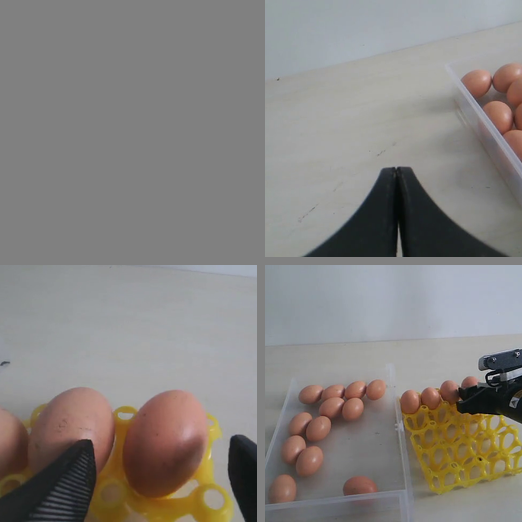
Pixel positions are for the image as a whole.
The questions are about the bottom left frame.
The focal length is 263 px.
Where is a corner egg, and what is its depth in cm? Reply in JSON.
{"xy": [166, 437], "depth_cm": 12.2}
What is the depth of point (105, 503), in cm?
9.5
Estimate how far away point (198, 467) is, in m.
0.134
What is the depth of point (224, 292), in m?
0.340
